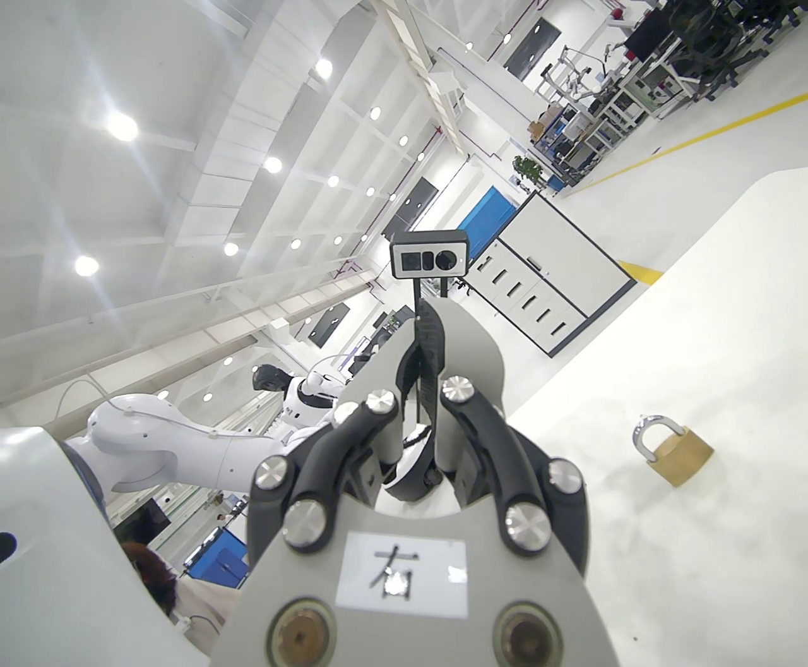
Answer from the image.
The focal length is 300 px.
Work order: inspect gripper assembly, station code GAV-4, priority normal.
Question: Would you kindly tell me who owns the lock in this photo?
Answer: The photo can't show its owner.

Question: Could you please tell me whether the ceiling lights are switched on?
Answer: Yes, the ceiling lights are on.

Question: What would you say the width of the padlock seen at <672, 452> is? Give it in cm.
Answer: The span of the padlock seen at <672, 452> from edge to edge is 4.3 cm.

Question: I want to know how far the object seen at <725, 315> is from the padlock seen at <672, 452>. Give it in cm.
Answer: The real-world distance between the object seen at <725, 315> and the padlock seen at <672, 452> is approximately 18.1 cm.

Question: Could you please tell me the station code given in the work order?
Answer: GAV-4

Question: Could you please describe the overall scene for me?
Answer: A gripper is seen up close in a large, bright indoor workspace, with a padlock on a white surface to the right. White robot arms are on the left, and cabinets, office chairs and cluttered workbenches stand in the background. The view is tilted, so the ceiling lights fill the upper left.

